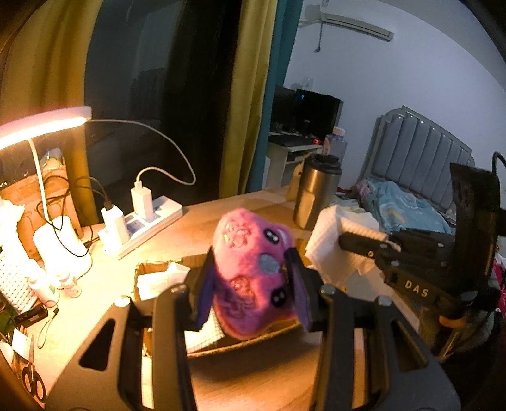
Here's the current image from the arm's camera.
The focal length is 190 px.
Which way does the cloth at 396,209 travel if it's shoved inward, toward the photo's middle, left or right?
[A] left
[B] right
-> [A]
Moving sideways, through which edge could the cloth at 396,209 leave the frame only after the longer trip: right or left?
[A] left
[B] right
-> [A]
